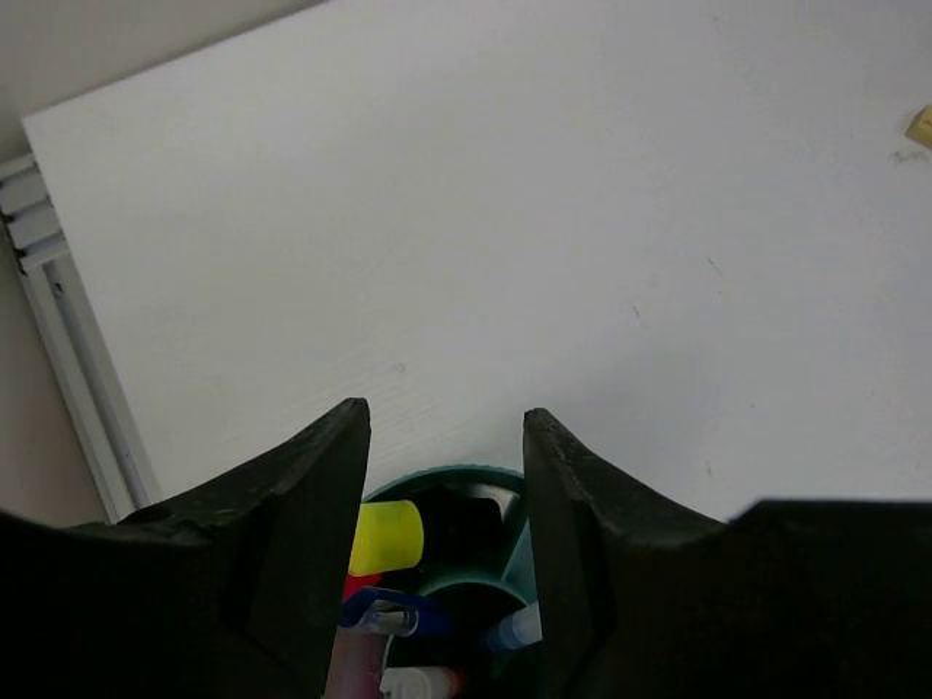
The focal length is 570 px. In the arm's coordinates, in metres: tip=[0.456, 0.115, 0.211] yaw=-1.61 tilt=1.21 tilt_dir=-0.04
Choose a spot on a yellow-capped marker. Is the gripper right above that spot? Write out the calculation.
Yellow-capped marker: pixel (389, 527)
Where the gripper would land: (451, 468)
Error right in the image ≈ -0.024 m
Error up in the image ≈ -0.025 m
Image right, in the arm's axes = (cos(yaw), sin(yaw)) = (cos(-1.61), sin(-1.61)) = (-0.039, -0.999)
Image up, in the arm's axes = (-sin(yaw), cos(yaw)) = (0.999, -0.039)
Move = error right × image right + error up × image up = -0.024 × (-0.039, -0.999) + (-0.025) × (0.999, -0.039) = (-0.024, 0.025) m
Target = tip + move = (0.456, 0.115) + (-0.024, 0.025) = (0.432, 0.140) m
Length of the move = √((-0.024)² + 0.025²) = 0.035 m
Lined up (within 0.02 m)? 0.035 ≥ 0.02, so no
